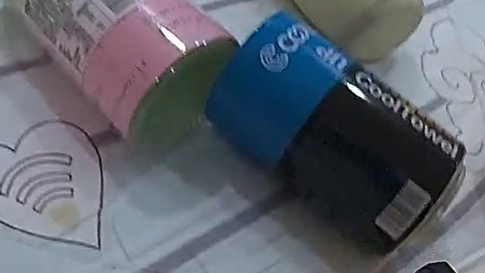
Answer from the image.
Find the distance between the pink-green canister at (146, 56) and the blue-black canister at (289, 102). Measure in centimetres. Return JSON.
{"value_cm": 6.1}
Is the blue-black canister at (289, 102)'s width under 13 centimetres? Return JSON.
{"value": true}
